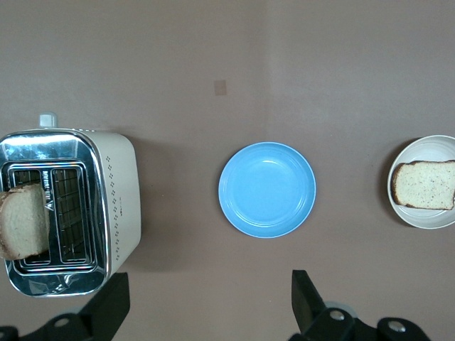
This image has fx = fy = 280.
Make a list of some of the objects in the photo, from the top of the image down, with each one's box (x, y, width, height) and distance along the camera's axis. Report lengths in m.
1. silver white toaster: [0, 113, 141, 183]; 0.390 m
2. white plate: [387, 135, 68, 94]; 0.573 m
3. blue plate: [218, 142, 98, 96]; 0.574 m
4. bread slice: [391, 161, 64, 49]; 0.572 m
5. bread slice: [0, 183, 49, 77]; 0.376 m

